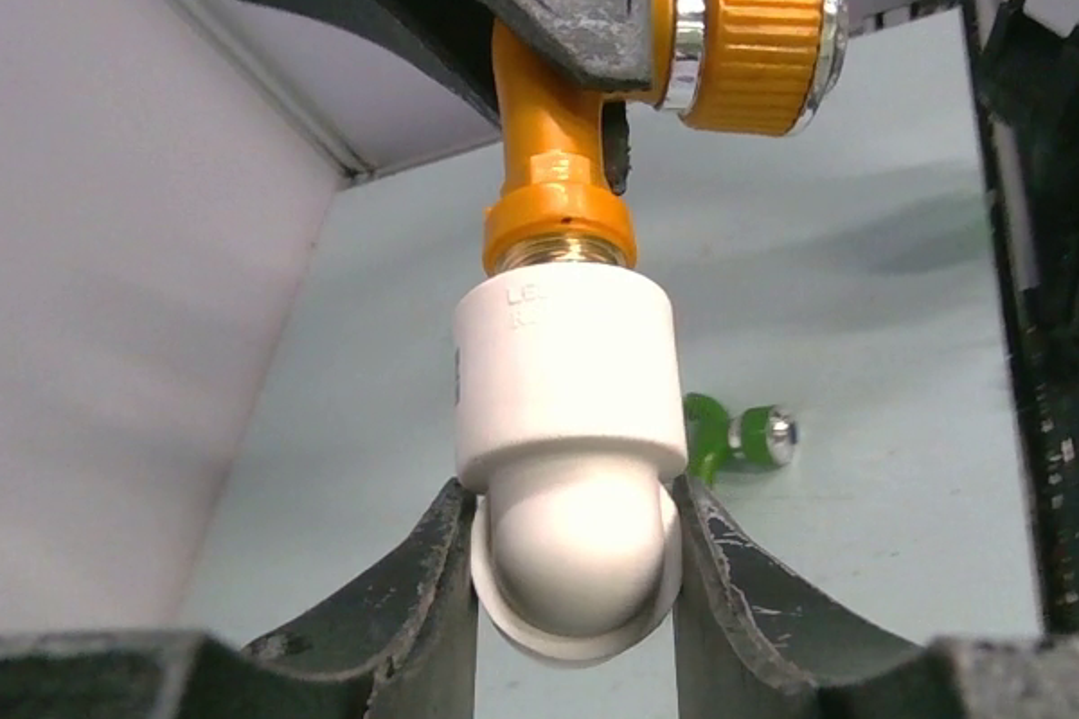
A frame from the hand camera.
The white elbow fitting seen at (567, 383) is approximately 35 mm in width.
